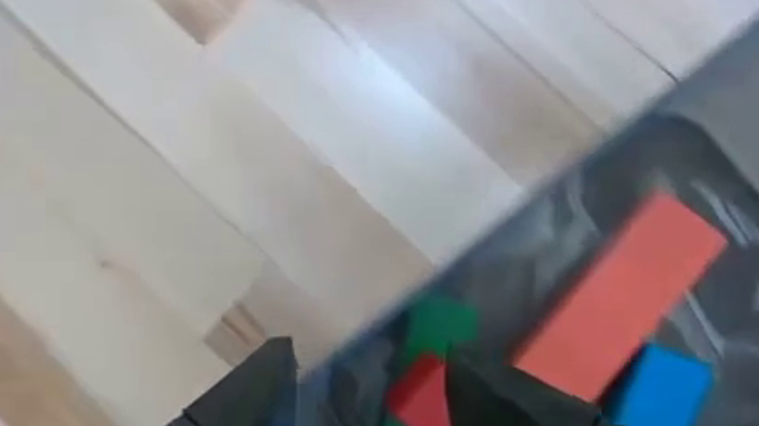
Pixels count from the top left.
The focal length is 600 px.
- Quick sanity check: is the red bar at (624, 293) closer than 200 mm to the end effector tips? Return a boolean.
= True
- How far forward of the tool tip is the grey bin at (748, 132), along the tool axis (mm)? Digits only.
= 122
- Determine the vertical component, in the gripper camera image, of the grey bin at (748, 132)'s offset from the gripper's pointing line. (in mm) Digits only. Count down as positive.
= -25
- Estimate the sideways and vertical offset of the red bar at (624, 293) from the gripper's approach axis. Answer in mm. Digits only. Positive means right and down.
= [96, 26]
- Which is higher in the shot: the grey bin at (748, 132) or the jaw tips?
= The grey bin at (748, 132)
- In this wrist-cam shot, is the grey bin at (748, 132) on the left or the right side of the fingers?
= right
